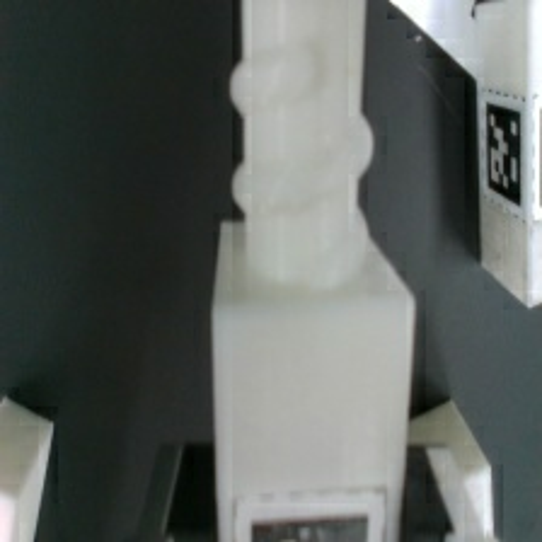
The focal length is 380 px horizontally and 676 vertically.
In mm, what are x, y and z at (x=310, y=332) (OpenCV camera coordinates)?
(6, 6, 63)

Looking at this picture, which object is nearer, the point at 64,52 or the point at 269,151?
the point at 269,151

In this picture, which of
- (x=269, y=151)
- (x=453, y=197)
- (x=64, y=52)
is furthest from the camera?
(x=453, y=197)

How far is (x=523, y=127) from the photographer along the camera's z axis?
0.445 ft

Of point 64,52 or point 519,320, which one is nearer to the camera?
point 64,52

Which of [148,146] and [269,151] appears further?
[148,146]

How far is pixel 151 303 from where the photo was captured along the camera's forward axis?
16.2 centimetres

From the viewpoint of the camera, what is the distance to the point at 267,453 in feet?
0.22

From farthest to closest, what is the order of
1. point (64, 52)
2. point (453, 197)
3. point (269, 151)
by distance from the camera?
1. point (453, 197)
2. point (64, 52)
3. point (269, 151)

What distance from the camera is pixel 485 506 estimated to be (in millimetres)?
157

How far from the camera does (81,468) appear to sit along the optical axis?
0.17 m

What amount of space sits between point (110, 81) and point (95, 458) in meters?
0.09

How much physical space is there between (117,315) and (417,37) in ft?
0.46

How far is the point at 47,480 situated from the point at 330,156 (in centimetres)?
16.6

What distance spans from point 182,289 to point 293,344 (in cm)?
10.7

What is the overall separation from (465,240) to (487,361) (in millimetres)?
37

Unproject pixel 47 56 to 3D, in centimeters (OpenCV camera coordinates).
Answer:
(-8.5, -4.4, 14.3)

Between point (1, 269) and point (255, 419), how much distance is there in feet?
0.46

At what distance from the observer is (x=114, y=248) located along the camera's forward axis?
0.515ft

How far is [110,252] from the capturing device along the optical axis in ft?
0.52

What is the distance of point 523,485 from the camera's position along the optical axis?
19.6cm

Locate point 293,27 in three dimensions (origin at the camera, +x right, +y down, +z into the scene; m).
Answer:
(0.003, -0.023, 0.066)

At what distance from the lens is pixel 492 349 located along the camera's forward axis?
181 mm
